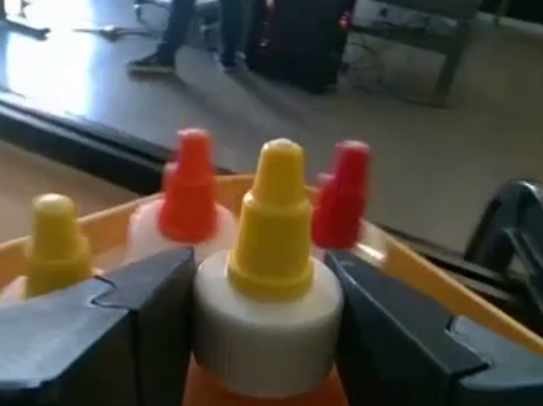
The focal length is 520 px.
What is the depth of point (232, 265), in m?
0.089
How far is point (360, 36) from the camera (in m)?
2.870
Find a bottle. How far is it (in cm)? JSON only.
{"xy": [265, 289], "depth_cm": 8.5}
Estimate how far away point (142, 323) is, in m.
0.069
